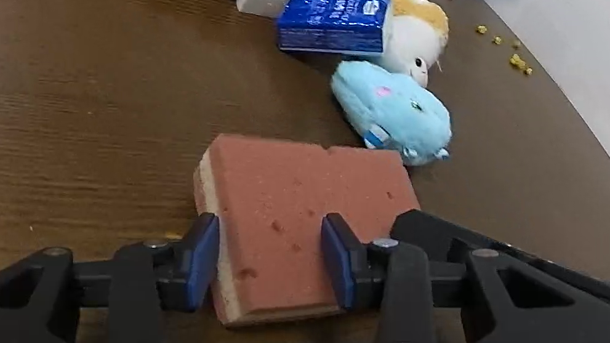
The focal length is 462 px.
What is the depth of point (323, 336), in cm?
18.1
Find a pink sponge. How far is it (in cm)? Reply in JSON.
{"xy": [299, 216], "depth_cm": 16.9}
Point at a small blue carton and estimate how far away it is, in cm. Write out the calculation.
Location: (334, 23)
Edge pixels: (276, 19), (384, 27)
Apparent span = sqrt((384 - 276)**2 + (27 - 19)**2) = 108 px
Actual span ~ 7.6 cm
Distance = focal length * actual span / apparent span = 462 * 7.6 / 108 = 32.5 cm
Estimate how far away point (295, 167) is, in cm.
18.3
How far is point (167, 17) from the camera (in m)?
0.290
